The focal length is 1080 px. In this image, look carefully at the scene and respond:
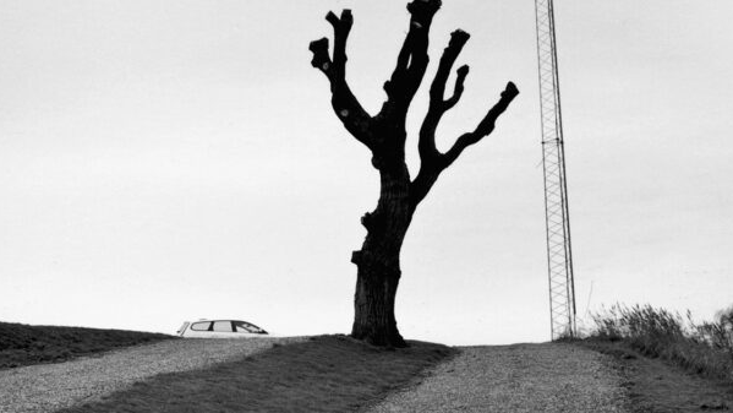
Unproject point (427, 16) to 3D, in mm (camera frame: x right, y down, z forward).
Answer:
(1650, -5149, 29674)

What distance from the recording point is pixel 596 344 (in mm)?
29089

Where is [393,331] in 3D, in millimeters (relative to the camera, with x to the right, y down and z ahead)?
(728, 3397, 29426)

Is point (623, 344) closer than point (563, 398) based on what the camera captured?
No

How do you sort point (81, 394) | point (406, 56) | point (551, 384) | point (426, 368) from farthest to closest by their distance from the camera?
point (406, 56) > point (426, 368) > point (551, 384) > point (81, 394)

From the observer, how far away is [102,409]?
15.8 m

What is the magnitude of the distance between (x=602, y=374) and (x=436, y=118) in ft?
38.7

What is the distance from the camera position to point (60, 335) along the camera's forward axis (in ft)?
94.6

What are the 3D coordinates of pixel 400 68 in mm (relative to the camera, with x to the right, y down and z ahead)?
(938, -3821, 30131)

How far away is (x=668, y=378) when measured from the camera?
20672 millimetres

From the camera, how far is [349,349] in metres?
26.7

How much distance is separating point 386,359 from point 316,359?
2.62 meters

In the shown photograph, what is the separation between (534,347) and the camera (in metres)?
29.8

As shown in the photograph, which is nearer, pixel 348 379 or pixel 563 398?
pixel 563 398

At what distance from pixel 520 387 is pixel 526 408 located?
2643 mm

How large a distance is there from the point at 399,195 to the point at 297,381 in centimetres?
985

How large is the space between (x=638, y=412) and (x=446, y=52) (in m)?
16.6

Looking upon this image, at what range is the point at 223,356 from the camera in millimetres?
23952

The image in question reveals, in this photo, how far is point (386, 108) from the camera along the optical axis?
30.0 metres

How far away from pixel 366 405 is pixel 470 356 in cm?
976

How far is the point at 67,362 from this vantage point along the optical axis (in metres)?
24.8

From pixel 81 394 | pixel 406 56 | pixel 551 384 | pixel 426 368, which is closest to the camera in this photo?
pixel 81 394

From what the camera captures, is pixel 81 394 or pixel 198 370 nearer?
pixel 81 394
